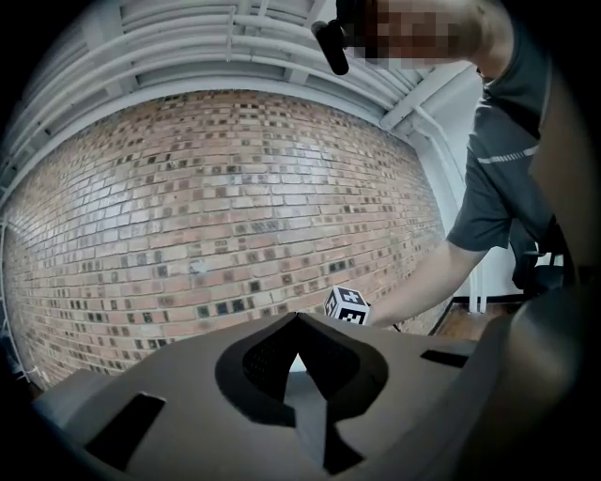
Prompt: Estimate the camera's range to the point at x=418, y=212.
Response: about 46.5 in

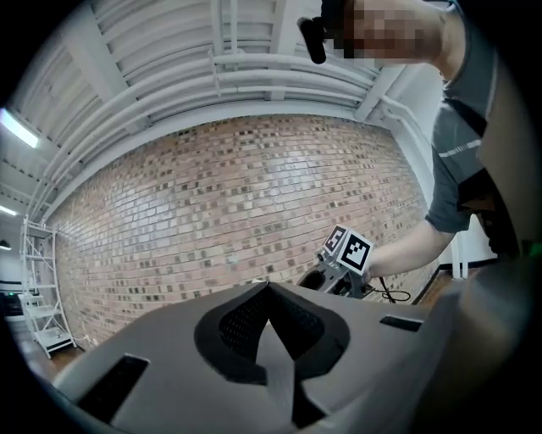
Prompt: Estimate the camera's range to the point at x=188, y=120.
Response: about 39.7 in

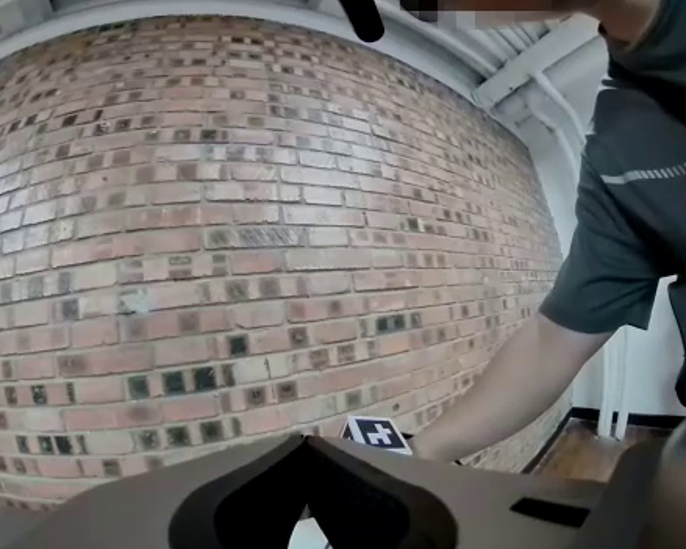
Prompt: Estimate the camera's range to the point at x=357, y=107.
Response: about 32.3 in

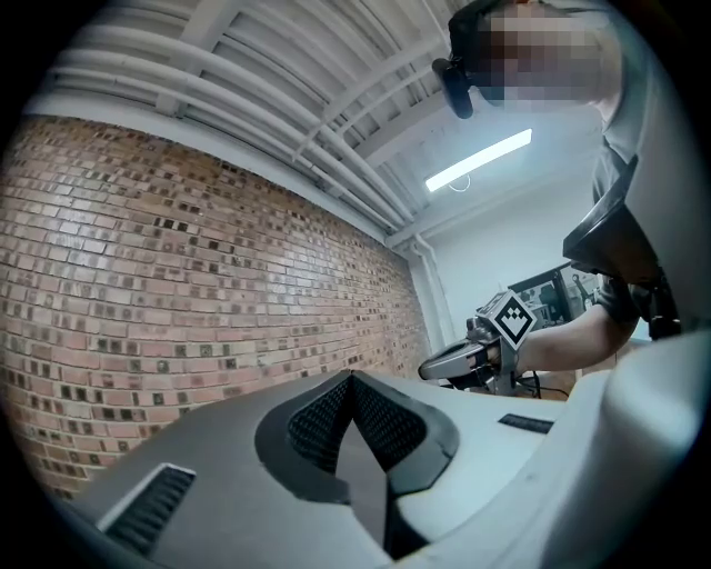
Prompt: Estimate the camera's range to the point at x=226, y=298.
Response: about 26.3 in

